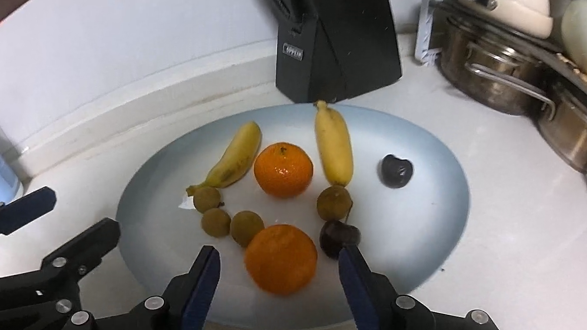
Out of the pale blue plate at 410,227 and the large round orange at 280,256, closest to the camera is the large round orange.
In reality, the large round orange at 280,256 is 4.4 cm wide.
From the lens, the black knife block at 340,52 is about 27.6 cm away.
